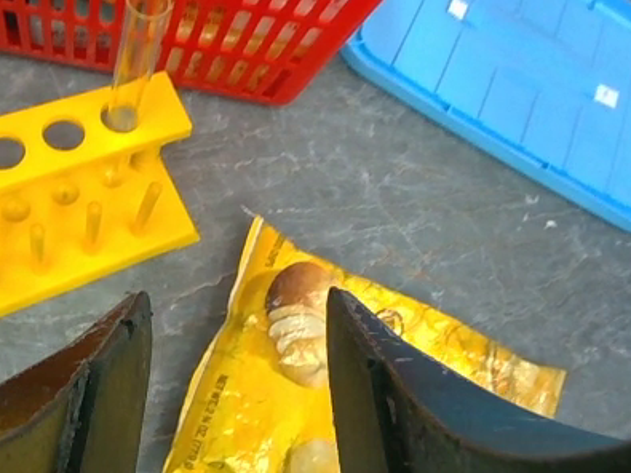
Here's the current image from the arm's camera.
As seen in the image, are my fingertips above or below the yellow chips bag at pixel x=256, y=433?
above
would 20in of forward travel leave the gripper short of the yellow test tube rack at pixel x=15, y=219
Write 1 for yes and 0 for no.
0
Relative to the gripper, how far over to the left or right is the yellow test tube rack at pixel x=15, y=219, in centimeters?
left 13.8cm
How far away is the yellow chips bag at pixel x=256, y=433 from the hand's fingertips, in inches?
9.0in
